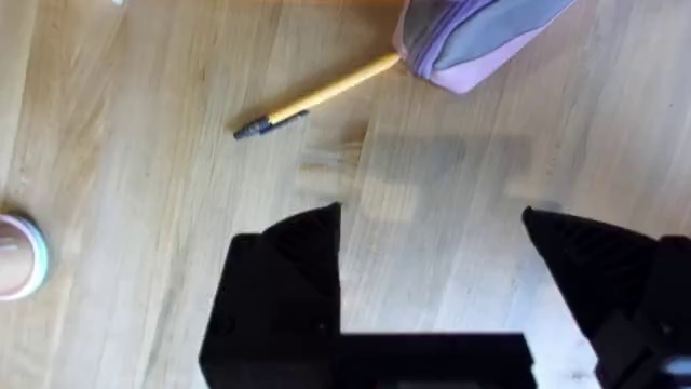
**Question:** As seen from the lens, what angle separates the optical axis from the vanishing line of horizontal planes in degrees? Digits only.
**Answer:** 80

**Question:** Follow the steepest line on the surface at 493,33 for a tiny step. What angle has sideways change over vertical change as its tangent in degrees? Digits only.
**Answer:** 15

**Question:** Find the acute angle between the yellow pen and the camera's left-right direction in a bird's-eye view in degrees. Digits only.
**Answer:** 24

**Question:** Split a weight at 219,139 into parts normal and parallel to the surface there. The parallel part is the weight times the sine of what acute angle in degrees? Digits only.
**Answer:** 0

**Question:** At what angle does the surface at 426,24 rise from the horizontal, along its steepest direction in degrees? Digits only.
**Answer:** 51

